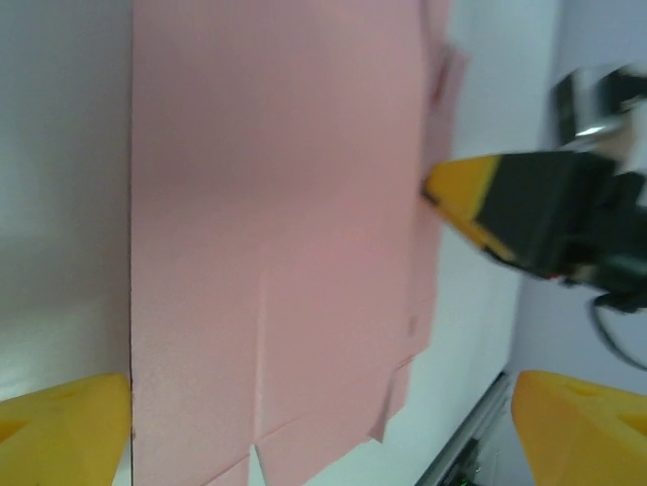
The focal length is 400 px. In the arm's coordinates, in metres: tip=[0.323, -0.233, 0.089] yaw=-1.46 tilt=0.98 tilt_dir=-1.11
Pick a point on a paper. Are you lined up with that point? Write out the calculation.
Paper: pixel (286, 230)
Spot straight below the gripper: (156, 324)
Gap right in the picture ≈ 0.064 m
Gap up in the picture ≈ 0.025 m
Picture right, in the arm's axes = (cos(yaw), sin(yaw)) = (cos(-1.46), sin(-1.46)) = (0.111, -0.994)
Picture up, in the arm's axes = (-sin(yaw), cos(yaw)) = (0.994, 0.111)
Move = gap right * picture right + gap up * picture up = 0.064 * (0.111, -0.994) + 0.025 * (0.994, 0.111) = (0.032, -0.061) m
Target = tip + move = (0.323, -0.233) + (0.032, -0.061) = (0.355, -0.294) m
Length of the move = sqrt(0.032^2 + (-0.061)^2) = 0.069 m
Lined up (within 0.02 m)? 0.069 >= 0.02, so no
